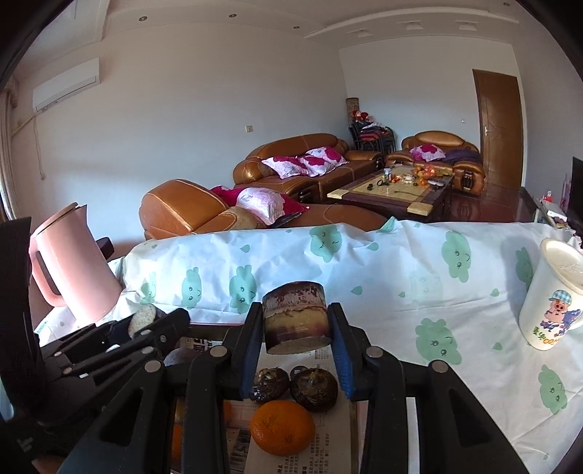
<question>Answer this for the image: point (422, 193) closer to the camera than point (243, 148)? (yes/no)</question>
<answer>yes</answer>
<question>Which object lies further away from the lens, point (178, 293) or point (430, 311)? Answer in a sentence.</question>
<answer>Point (178, 293) is more distant.</answer>
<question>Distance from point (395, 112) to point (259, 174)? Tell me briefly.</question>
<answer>Just about 3.01 meters.</answer>
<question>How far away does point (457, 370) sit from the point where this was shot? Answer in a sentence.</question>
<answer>It's about 0.14 meters away.</answer>
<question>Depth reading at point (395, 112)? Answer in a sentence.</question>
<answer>That's 3.30 meters.</answer>
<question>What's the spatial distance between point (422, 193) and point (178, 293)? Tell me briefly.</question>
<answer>About 1.65 meters, straight-line.</answer>
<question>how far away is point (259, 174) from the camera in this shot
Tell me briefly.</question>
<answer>Around 2.38 meters.</answer>
